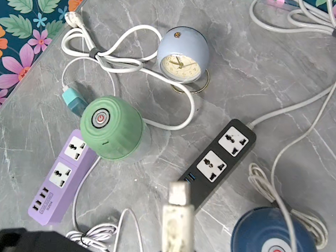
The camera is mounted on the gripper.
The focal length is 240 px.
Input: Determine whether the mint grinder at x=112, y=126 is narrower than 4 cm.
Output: no
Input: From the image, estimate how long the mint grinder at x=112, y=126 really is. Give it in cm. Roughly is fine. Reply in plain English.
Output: 12 cm.
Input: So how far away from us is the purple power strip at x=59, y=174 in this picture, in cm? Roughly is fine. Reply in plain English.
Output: Close to 42 cm.
